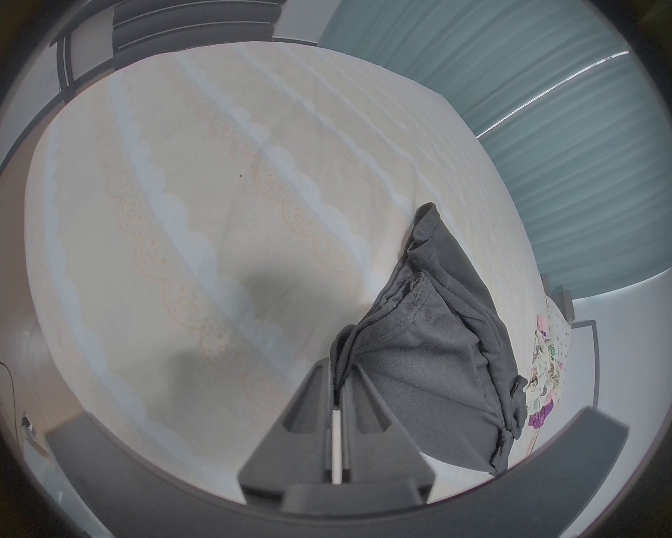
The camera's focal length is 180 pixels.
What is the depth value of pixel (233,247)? 8.6 centimetres
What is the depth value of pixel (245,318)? 8.1 centimetres
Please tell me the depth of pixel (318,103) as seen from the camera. 15.3 centimetres
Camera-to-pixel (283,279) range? 9.5 centimetres
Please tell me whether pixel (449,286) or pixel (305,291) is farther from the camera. pixel (449,286)
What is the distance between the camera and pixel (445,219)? 19.8 centimetres
